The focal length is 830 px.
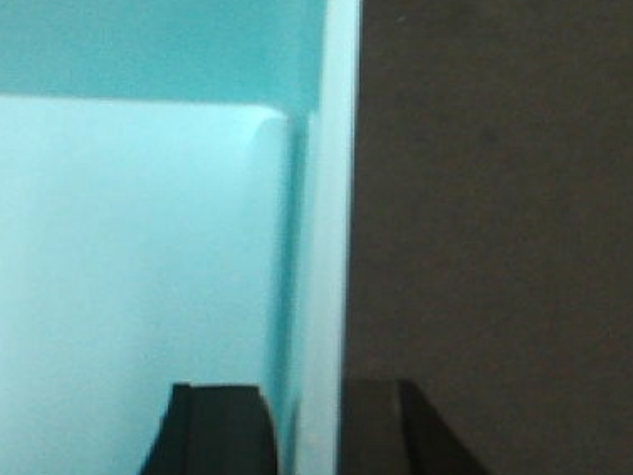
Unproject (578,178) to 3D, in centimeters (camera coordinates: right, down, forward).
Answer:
(16.2, -3.6, 51.7)

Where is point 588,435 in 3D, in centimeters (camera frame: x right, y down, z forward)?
(13.7, 10.0, 42.8)

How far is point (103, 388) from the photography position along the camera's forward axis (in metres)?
0.21

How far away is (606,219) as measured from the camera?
0.50 metres

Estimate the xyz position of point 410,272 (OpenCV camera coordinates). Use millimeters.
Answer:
(52, 19, 456)

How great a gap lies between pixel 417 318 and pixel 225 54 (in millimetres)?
238

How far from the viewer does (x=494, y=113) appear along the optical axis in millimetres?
545

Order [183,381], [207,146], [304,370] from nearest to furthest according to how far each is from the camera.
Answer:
[304,370] → [183,381] → [207,146]

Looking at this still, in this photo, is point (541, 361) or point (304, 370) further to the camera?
point (541, 361)

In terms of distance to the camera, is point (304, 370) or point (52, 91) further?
point (52, 91)

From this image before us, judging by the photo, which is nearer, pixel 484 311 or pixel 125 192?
pixel 125 192

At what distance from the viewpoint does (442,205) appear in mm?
492

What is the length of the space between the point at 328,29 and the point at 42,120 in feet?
0.44

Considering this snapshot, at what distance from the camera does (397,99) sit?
20.99 inches

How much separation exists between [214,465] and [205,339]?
126 mm

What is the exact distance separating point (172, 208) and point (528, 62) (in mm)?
407

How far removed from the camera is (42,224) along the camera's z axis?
21.3cm

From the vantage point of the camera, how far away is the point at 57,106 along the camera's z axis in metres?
0.23

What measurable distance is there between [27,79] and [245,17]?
0.213 ft

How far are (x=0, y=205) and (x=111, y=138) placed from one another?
0.04 metres

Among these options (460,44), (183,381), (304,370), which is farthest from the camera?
(460,44)

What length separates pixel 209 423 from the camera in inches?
4.07

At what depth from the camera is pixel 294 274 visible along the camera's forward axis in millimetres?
251
